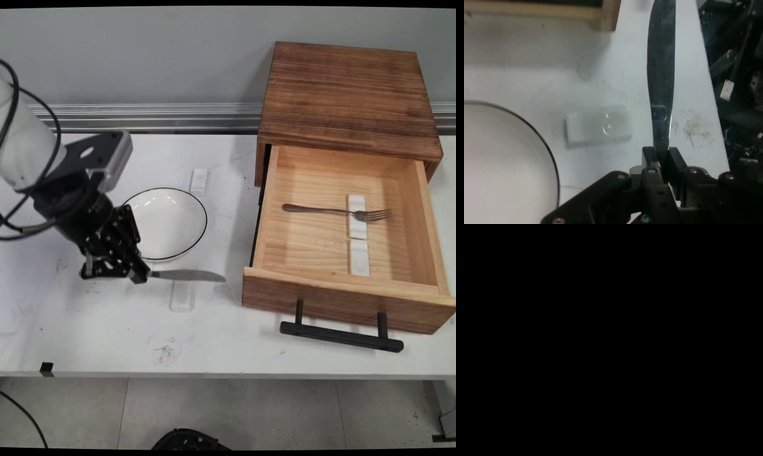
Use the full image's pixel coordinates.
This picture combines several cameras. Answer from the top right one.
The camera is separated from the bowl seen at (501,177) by 29.8 cm.
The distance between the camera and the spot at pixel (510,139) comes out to 30.5 cm.
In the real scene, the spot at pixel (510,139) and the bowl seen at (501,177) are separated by 4.0 cm, point to point.
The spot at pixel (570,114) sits 30.3 cm from the camera.
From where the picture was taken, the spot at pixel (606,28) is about 31.2 cm away.
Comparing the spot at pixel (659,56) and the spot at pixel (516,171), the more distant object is the spot at pixel (516,171).
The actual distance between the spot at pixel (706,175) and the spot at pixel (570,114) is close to 19.3 cm.
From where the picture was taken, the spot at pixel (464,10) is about 32.4 cm away.
